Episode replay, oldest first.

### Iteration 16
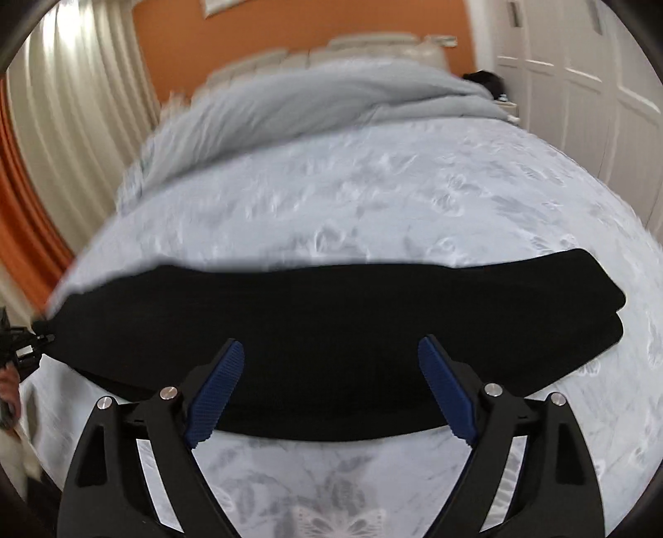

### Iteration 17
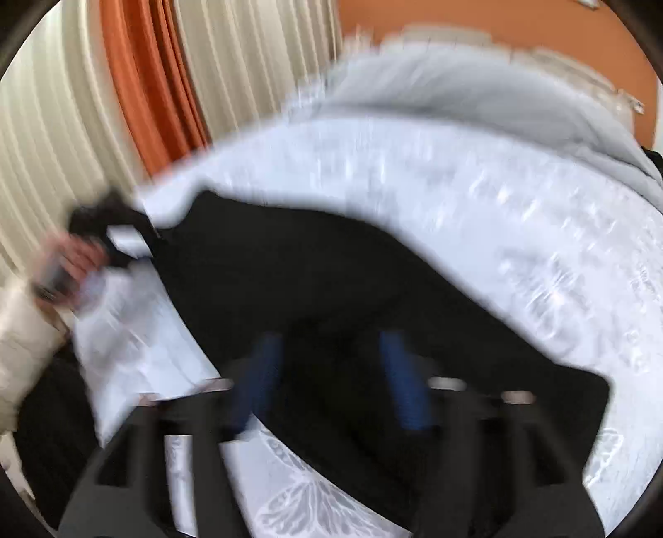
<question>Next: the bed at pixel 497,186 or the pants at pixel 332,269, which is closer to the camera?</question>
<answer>pants</answer>
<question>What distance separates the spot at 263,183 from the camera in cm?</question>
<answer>47.8</answer>
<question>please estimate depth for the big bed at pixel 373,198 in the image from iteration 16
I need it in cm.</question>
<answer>40.7</answer>
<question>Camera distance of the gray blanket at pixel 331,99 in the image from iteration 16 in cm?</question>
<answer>71.4</answer>
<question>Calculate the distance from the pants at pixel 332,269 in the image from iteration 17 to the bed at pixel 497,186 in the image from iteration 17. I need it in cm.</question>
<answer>35.1</answer>
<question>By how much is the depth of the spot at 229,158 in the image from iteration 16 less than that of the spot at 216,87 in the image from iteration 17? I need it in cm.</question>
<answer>18.0</answer>
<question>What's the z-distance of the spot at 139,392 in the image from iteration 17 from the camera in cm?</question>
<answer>20.1</answer>
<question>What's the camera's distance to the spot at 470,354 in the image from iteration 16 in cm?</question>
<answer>18.5</answer>
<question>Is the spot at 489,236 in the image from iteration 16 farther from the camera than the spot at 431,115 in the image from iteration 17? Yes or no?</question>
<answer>No</answer>
